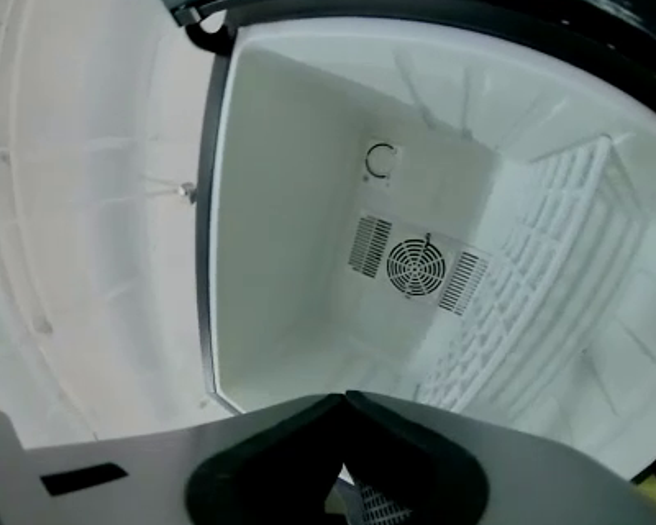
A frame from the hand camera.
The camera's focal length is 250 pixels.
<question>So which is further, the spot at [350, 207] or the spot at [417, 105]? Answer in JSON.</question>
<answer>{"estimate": "spot at [350, 207]"}</answer>
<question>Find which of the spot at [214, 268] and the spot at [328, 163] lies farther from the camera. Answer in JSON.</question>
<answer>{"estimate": "spot at [328, 163]"}</answer>
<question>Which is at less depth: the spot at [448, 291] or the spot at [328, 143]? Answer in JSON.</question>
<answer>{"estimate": "spot at [328, 143]"}</answer>
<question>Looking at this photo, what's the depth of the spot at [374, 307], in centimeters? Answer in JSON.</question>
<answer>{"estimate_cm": 38.0}</answer>
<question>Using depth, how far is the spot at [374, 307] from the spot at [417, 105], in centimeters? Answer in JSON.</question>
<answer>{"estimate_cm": 28.4}</answer>
